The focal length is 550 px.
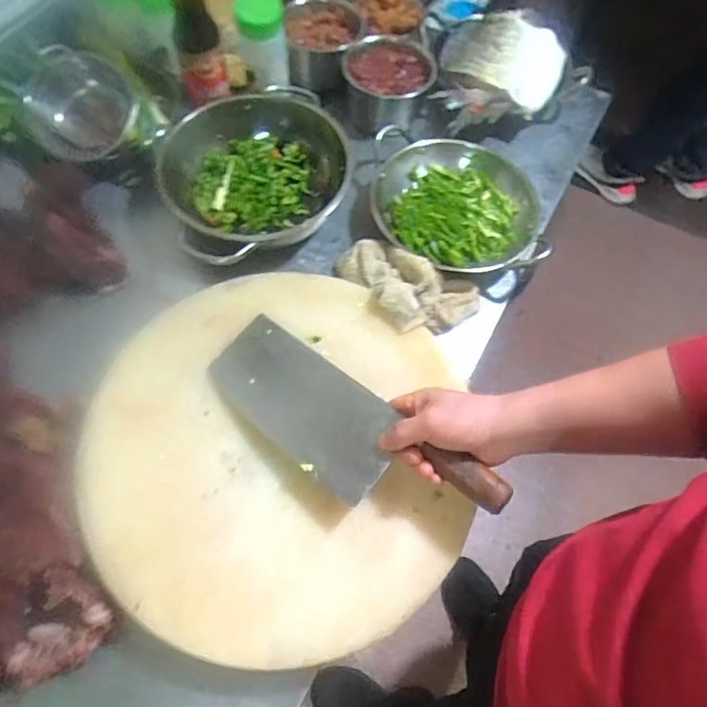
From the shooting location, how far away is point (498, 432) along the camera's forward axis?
492mm

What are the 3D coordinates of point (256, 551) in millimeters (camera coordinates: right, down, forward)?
(-97, 196, 542)

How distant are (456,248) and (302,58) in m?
0.37

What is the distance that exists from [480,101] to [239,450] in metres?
0.63

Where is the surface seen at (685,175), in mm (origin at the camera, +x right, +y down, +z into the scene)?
(1214, -651, 1998)

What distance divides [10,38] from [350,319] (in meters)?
0.58

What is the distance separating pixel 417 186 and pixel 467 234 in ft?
0.35

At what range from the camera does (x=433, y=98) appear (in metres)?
0.83

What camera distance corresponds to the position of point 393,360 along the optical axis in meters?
0.65

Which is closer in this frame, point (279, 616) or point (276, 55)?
point (279, 616)

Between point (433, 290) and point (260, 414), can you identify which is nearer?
point (260, 414)

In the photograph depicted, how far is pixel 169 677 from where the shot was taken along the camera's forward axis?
51.9 cm

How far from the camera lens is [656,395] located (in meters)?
0.45

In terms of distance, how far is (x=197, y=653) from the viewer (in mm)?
491

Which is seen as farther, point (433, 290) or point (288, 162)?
point (288, 162)

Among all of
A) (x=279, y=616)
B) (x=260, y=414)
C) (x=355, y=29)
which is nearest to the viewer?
(x=279, y=616)

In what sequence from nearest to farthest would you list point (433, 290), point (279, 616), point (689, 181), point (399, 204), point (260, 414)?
point (279, 616), point (260, 414), point (433, 290), point (399, 204), point (689, 181)

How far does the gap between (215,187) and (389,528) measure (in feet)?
1.67

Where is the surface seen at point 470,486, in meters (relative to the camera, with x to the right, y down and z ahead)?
(0.110, 0.125, 0.512)

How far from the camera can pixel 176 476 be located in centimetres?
56.7

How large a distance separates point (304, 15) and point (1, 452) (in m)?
0.73

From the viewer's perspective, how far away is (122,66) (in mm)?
807

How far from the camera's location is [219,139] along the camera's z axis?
31.04 inches
